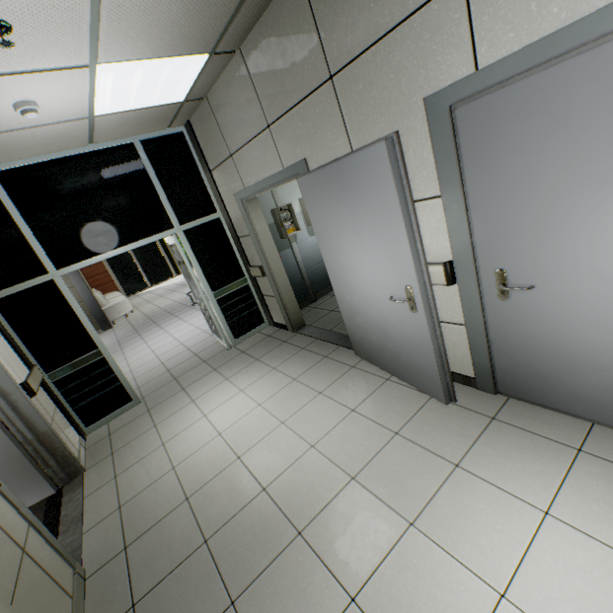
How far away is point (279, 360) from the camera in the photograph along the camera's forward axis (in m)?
4.27

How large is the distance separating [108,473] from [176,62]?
4.02 metres

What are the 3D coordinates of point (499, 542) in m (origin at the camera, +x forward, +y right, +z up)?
(1.63, 1.00, -1.23)

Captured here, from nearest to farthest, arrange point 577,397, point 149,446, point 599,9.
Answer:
point 599,9
point 577,397
point 149,446

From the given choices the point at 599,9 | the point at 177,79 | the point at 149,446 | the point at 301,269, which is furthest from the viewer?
the point at 301,269

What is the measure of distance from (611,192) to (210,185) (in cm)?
454

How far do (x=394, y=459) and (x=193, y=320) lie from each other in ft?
20.9

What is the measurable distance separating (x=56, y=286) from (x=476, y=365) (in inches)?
185

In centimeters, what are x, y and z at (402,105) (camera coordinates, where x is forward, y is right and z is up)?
(203, 61, 129)

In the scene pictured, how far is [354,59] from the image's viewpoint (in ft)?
7.00

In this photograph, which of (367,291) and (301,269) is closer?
(367,291)

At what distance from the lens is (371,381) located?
320 cm

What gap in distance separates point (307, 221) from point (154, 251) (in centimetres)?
1347

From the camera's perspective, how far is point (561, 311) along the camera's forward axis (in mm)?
1859

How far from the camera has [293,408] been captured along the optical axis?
3.23 meters

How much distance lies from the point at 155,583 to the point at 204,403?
199 centimetres

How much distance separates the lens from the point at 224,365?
472 centimetres

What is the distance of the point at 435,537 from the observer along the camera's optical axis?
1.75 meters

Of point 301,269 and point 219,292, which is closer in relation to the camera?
point 219,292

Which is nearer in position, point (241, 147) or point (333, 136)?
point (333, 136)

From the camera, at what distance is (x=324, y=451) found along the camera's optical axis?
8.46 feet

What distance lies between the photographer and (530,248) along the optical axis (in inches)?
72.0

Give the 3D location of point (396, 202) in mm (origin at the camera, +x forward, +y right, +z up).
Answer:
(2020, 573, 662)
